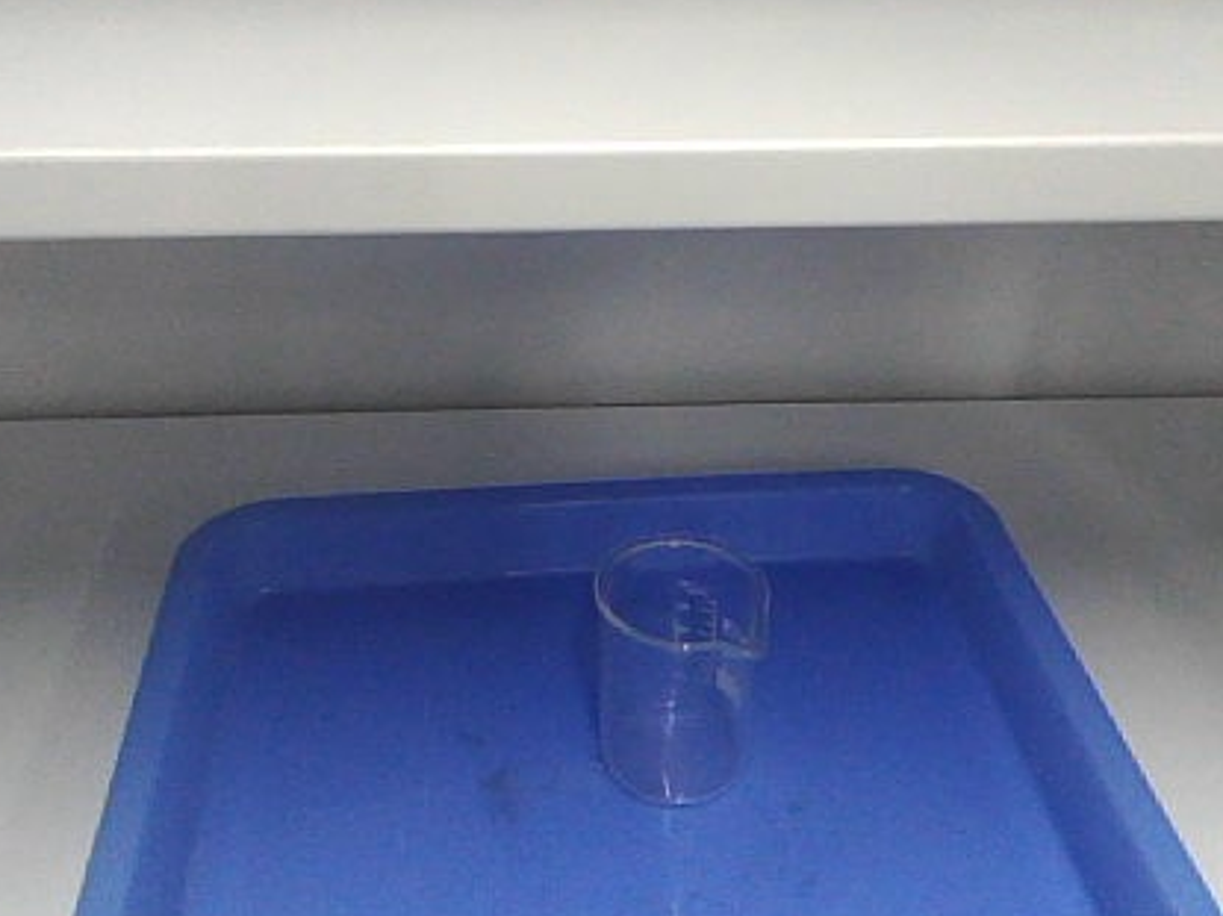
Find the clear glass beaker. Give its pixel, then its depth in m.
(673, 693), 0.531 m
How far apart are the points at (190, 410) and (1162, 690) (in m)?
0.465
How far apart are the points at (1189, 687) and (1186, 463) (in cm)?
16.5
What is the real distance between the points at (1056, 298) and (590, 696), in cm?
33.0
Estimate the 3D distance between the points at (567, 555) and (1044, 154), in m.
0.353
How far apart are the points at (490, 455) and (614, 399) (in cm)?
7.9
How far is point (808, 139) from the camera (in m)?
0.297
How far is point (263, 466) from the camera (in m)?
0.680
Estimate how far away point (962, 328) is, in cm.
73.0
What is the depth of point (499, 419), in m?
0.719
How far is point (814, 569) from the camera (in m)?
0.610
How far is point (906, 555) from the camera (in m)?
0.612
